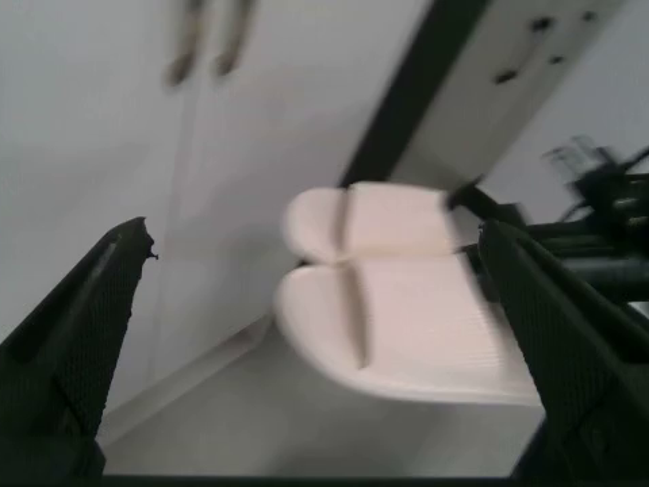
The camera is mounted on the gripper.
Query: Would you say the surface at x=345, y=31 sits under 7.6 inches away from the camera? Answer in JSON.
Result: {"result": false}
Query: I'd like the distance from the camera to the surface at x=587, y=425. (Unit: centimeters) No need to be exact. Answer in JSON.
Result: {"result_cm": 9}
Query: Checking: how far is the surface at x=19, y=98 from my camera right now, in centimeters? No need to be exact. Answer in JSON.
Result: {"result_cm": 23}
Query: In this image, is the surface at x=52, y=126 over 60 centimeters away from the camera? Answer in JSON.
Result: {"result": false}
